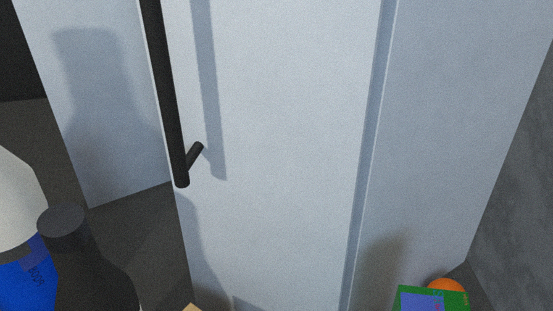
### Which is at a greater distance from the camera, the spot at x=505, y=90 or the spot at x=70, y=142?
spot at x=70, y=142

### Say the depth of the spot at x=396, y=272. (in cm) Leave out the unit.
48.5

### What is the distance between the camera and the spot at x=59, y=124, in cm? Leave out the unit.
55.7

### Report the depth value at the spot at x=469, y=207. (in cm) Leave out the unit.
50.0

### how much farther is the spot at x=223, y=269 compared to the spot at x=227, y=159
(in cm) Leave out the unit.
9.9

